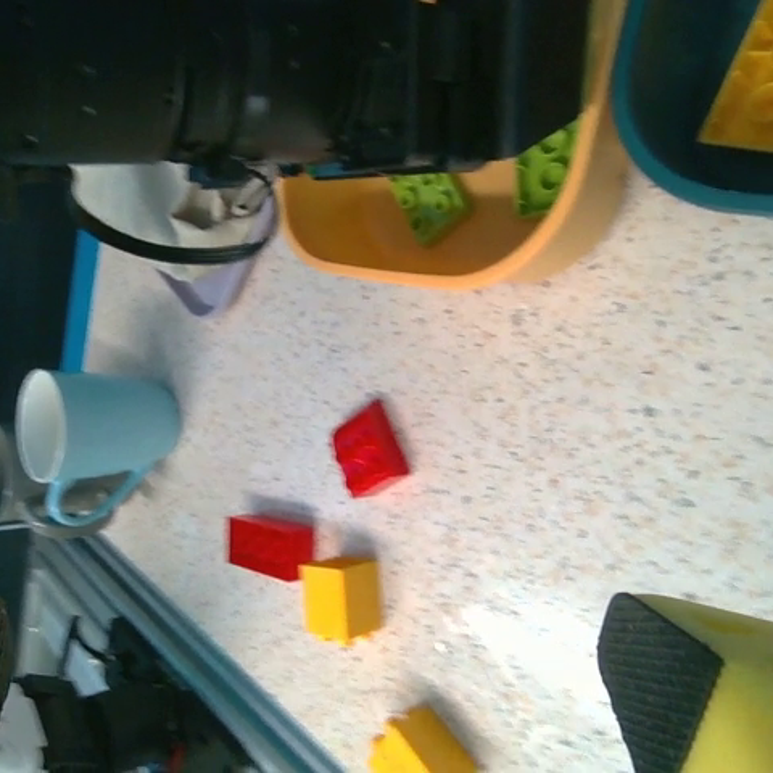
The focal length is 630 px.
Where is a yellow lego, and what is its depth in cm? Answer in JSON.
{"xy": [342, 586], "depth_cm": 33.9}
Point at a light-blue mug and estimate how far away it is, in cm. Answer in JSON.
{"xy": [84, 425], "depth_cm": 44.5}
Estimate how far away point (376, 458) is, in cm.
34.2
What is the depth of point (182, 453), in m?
0.510
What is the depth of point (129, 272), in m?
0.577
